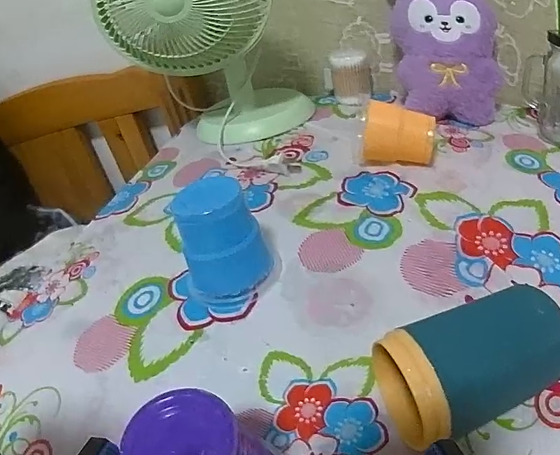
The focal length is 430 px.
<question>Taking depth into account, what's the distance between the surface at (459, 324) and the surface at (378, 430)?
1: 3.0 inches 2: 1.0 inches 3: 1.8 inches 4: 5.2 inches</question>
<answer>1</answer>
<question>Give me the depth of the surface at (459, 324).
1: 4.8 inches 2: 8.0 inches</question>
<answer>2</answer>
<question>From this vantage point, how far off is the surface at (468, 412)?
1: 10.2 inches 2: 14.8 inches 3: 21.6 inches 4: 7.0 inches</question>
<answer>4</answer>
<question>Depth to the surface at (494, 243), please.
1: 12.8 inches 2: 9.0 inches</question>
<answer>1</answer>
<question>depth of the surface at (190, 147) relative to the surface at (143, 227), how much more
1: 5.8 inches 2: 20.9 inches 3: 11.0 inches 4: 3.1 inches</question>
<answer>1</answer>
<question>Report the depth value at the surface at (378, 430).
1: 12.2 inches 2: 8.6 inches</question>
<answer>2</answer>
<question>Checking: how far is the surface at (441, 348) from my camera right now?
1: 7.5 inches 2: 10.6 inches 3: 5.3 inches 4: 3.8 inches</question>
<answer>1</answer>
